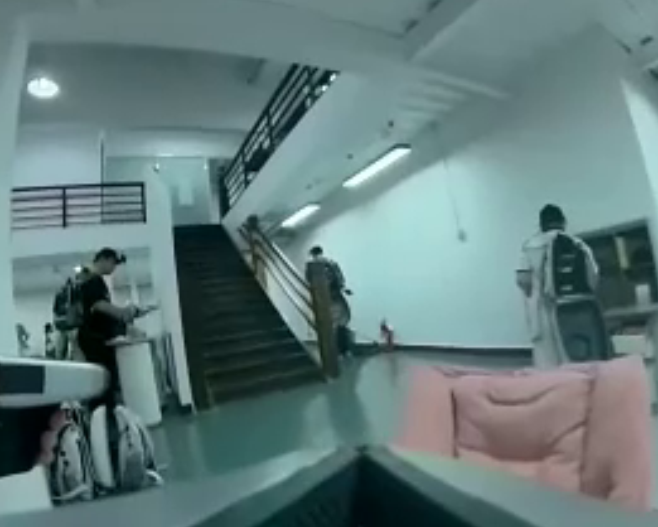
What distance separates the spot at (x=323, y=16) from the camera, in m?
Depth: 2.180 m.

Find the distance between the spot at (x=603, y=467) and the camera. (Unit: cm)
It's about 59.2 cm away.

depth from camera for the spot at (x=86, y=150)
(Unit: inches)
The depth is 231.9 in.

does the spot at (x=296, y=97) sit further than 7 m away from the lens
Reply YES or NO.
NO

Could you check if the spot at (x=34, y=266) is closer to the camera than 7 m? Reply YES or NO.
YES

